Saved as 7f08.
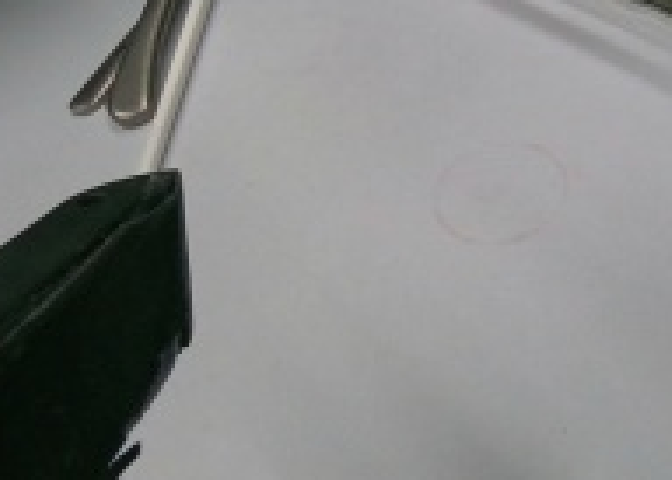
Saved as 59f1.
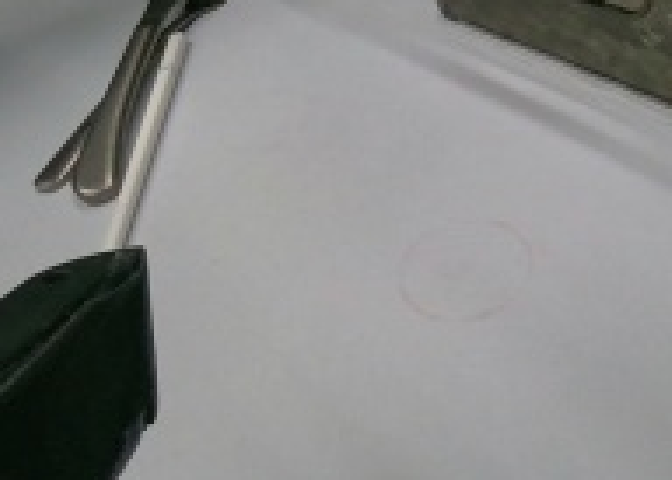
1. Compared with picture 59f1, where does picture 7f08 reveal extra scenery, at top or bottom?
bottom
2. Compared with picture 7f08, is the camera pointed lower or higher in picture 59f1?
higher
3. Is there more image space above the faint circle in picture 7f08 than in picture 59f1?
no
